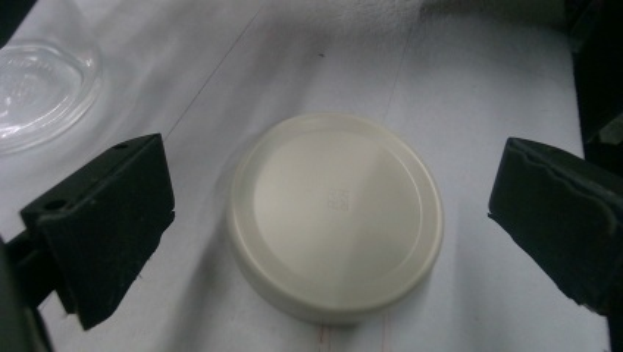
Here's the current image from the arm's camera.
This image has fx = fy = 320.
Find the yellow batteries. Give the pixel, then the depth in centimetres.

I can't see the yellow batteries here.

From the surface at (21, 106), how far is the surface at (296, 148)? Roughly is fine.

13 centimetres

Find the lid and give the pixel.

(334, 216)

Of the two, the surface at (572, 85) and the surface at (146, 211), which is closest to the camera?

The surface at (146, 211)

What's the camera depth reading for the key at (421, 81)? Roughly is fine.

I'd need a view that shows the key, and this one doesn't.

